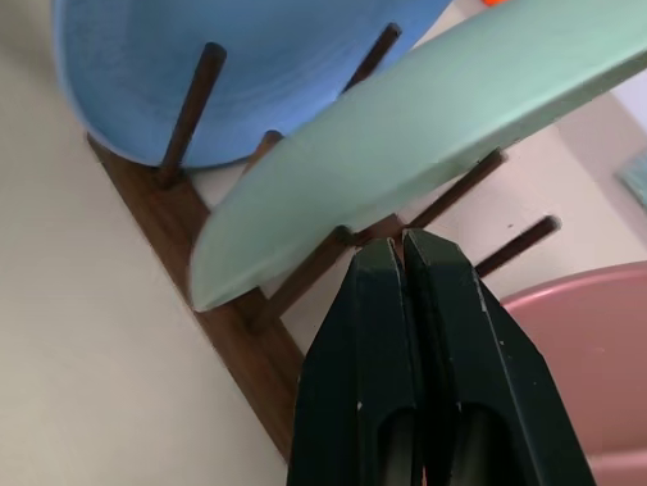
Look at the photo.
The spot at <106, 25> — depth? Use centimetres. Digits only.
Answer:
15
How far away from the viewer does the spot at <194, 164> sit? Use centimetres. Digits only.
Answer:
24
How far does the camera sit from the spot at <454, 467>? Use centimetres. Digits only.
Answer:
6
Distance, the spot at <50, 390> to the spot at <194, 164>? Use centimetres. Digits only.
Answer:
11
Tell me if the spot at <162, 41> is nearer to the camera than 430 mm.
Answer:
yes
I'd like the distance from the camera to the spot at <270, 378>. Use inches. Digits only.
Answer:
8
